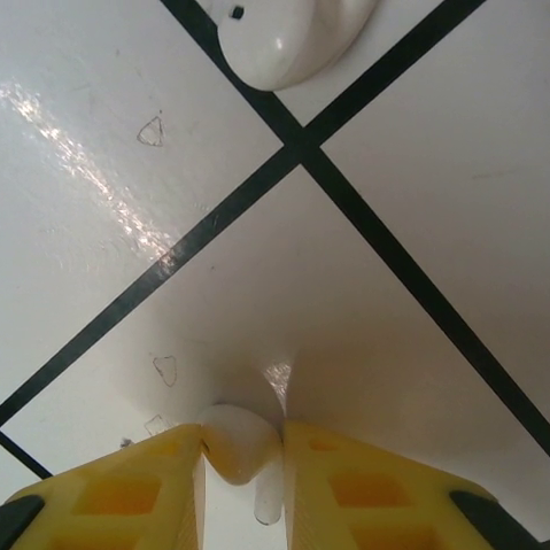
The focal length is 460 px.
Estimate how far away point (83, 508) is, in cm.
6.4
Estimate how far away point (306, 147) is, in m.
0.073
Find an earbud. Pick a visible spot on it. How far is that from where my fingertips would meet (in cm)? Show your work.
Where the fingertips would meet: pixel (242, 447), depth ≈ 9.3 cm
Earbud: pixel (277, 43), depth ≈ 6.1 cm
Forward = object depth − fingertip depth = 6.1 − 9.3 = -3.2 cm
Right of the fingertips ≈ 0.4 cm
Down from the fingertips ≈ -6.6 cm
Distance = √(forward² + right² + down²) = √((-3.2)² + 0.4² + (-6.6)²) = 7.3 cm
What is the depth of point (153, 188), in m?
0.080
